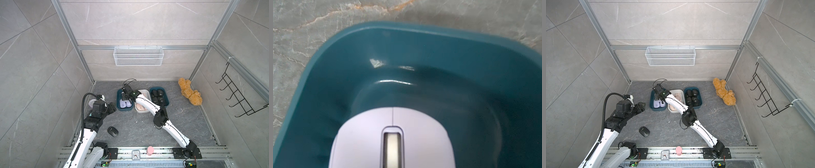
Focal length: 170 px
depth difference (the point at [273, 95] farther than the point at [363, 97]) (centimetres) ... 3
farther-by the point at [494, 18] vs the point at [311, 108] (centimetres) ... 7
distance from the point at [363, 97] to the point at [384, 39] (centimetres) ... 6
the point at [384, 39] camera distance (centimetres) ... 12
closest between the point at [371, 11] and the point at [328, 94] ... point at [328, 94]
